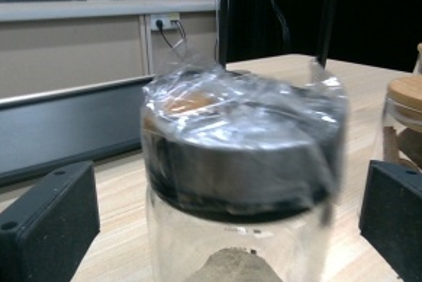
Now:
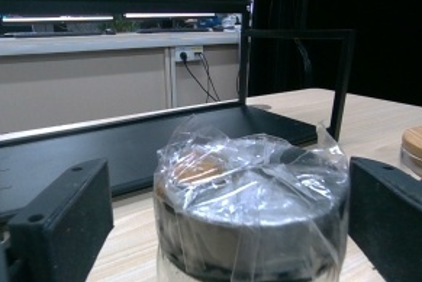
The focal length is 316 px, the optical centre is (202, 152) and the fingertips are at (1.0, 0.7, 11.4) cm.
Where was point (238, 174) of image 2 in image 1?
[232, 107]
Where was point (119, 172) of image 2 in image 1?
[98, 137]
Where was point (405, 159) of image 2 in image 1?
[389, 109]
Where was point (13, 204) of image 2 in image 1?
out of view
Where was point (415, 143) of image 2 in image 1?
[400, 91]
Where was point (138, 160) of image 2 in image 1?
[118, 125]
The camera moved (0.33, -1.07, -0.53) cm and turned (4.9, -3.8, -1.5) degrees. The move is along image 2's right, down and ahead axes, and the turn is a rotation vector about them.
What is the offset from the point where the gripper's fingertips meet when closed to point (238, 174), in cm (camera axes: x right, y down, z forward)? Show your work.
Match in image 1: (232, 107)
Lens distortion: small
With the camera's turn undone = (232, 107) rotated by (-4.9, 3.8, 1.5) degrees = (254, 135)
Disparity in y = 135 − 174 = -39 px
Pixels from centre = 135 − 152 = -17 px
Depth = (focal length × move down − pixels from centre × move ahead) / disparity = (316 × (-1.07) − (-17) × (-0.53)) / (-39) = (-338.12 − 9.01) / (-39) = -347.13 / (-39) = 8.9 cm
Right of the camera = (x − centre x) × depth / focal length = (238 − 202) × 8.9 / 316 = 1.0 cm
Down from the camera = (y − centre y) × depth / focal length = (174 − 152) × 8.9 / 316 = 0.6 cm
Offset = (right, down, depth) − fingertips = (1.0, 0.6, 8.9) − (1.0, 0.7, 11.4) = (0.0, -0.1, -2.5) cm
If I closed now, would that point be between the fingertips? yes
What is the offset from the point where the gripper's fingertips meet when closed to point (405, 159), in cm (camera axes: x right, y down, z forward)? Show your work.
Match in image 1: (389, 109)
Lens distortion: small
With the camera's turn undone = (389, 109) rotated by (-4.9, 3.8, 1.5) degrees = (418, 140)
Disparity in y = 140 − 159 = -19 px
Pixels from centre = 140 − 152 = -12 px
Depth = (focal length × move down − pixels from centre × move ahead) / disparity = (316 × (-1.07) − (-12) × (-0.53)) / (-19) = (-338.12 − 6.36) / (-19) = -344.48 / (-19) = 18.1 cm
Right of the camera = (x − centre x) × depth / focal length = (405 − 202) × 18.1 / 316 = 11.6 cm
Down from the camera = (y − centre y) × depth / focal length = (159 − 152) × 18.1 / 316 = 0.4 cm
Offset = (right, down, depth) − fingertips = (11.6, 0.4, 18.1) − (1.0, 0.7, 11.4) = (10.6, -0.3, 6.7) cm
If I closed now, would that point be between the fingertips? no
